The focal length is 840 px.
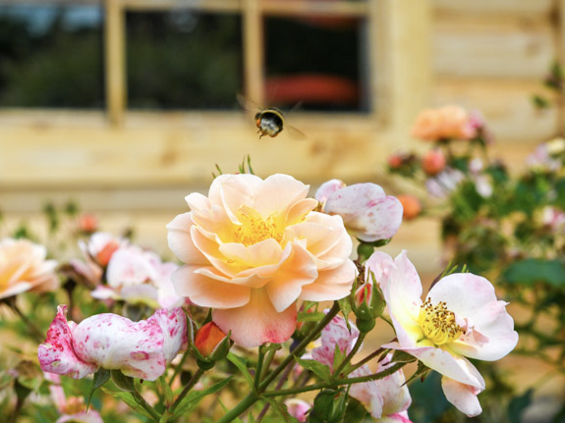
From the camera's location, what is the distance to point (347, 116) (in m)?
2.82

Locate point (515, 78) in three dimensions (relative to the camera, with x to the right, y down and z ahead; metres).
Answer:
(0.81, -0.47, 2.93)

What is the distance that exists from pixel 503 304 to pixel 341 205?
0.12 m

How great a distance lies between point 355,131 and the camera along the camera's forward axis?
2.74 metres

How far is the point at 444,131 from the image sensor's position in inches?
53.2

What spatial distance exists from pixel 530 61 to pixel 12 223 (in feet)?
5.97

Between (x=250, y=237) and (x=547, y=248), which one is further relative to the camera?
(x=547, y=248)

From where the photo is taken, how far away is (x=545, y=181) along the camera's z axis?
1.44 m

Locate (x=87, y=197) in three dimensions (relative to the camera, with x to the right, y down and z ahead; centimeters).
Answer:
(-59, -4, 254)

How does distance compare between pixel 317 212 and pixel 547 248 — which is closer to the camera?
pixel 317 212

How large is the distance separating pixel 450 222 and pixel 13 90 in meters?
1.65

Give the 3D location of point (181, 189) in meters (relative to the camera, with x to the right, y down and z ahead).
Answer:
(-0.32, -0.07, 2.64)

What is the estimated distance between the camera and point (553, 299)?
1303mm

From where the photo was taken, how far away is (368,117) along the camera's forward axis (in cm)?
283

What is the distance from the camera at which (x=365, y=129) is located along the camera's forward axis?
275 centimetres

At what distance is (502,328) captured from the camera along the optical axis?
550mm

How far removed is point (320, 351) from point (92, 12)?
2.25 meters

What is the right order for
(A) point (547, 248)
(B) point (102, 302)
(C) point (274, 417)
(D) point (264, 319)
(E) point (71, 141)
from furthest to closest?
(E) point (71, 141), (A) point (547, 248), (C) point (274, 417), (B) point (102, 302), (D) point (264, 319)

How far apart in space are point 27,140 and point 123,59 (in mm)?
405

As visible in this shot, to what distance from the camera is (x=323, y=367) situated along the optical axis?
1.78ft

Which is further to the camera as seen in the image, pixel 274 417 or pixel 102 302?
pixel 274 417

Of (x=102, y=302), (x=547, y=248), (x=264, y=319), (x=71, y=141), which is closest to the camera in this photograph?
(x=264, y=319)

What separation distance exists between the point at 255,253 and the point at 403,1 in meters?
2.44
